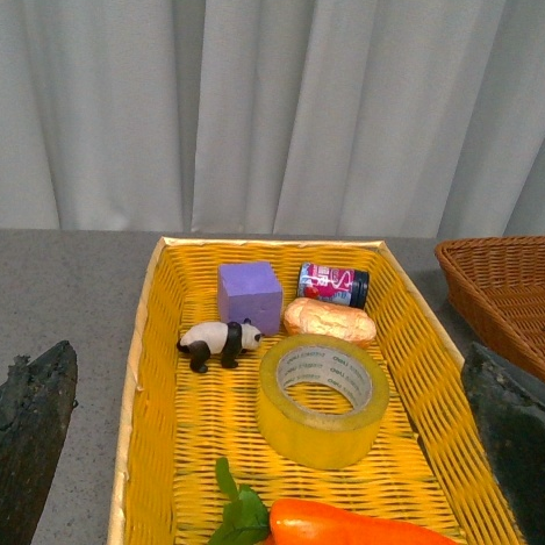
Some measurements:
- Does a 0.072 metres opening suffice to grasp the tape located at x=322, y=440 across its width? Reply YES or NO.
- NO
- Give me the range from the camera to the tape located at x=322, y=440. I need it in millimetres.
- About 359 millimetres.
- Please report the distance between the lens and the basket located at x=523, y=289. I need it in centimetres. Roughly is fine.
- It's 61 centimetres away.
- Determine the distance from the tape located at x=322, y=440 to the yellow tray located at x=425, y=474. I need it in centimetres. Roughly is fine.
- About 10 centimetres.
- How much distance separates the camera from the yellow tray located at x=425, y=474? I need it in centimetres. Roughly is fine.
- It's about 38 centimetres away.
